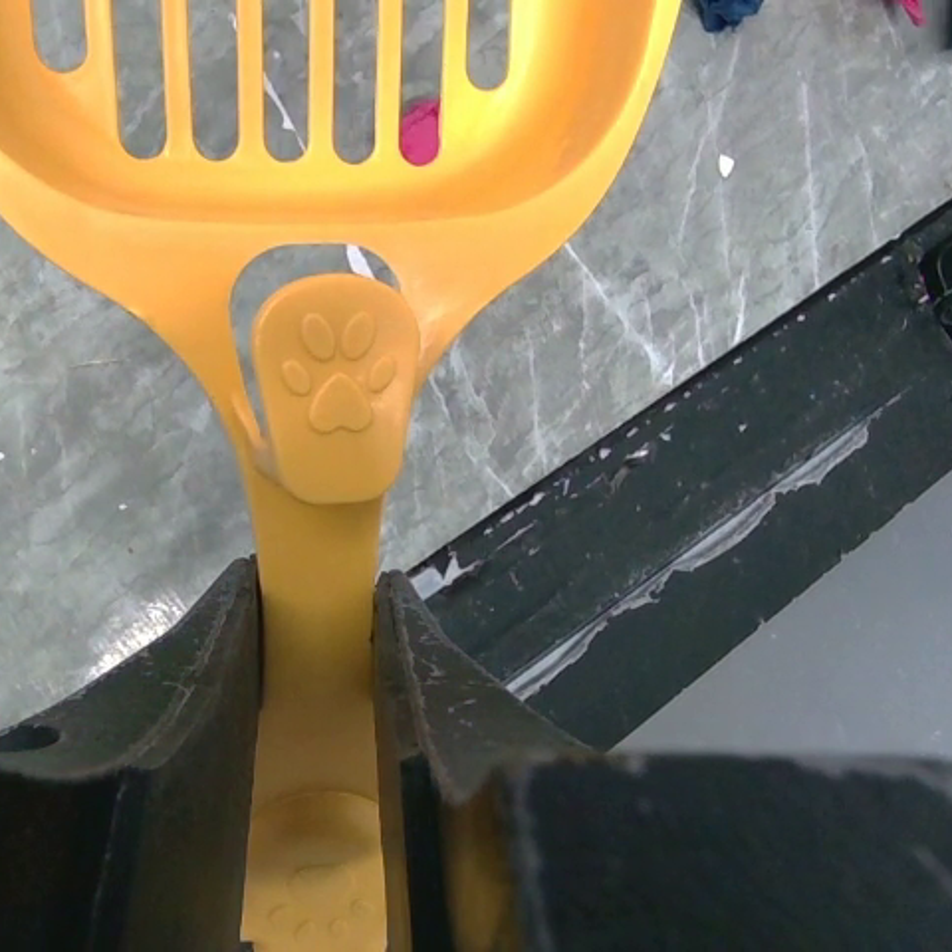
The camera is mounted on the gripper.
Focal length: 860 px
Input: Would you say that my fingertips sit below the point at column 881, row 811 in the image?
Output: no
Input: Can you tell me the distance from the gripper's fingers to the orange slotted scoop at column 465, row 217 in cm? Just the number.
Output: 6.6
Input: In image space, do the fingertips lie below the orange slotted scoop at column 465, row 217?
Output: yes
